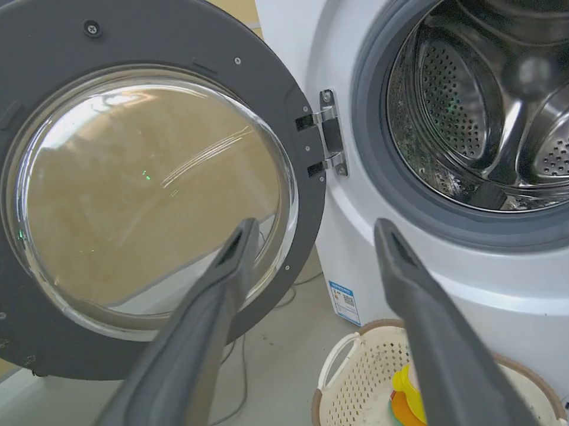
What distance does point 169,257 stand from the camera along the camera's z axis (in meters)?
0.39

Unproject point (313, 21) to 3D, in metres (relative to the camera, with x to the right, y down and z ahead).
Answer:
(0.039, -0.258, 0.382)

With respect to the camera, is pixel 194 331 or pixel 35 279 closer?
pixel 194 331

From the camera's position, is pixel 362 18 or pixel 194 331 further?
pixel 362 18

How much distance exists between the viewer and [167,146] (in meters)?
0.35

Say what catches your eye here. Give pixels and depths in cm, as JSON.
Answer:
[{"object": "machine", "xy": [554, 307], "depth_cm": 31.7}]

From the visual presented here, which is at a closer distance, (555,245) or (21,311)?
(555,245)

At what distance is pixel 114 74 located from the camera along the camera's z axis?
0.32 meters

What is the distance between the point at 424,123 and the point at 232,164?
55.9 centimetres

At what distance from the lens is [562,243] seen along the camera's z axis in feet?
0.96

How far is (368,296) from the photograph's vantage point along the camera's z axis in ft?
1.89

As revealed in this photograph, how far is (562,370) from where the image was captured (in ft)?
1.10

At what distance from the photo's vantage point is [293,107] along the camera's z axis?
407 mm

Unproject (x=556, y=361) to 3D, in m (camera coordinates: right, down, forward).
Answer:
(0.356, 0.197, 0.338)

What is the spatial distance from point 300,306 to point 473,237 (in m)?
0.55

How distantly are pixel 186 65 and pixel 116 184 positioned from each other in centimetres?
15.8

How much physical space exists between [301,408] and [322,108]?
56.5cm

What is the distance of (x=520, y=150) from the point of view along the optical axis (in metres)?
0.58
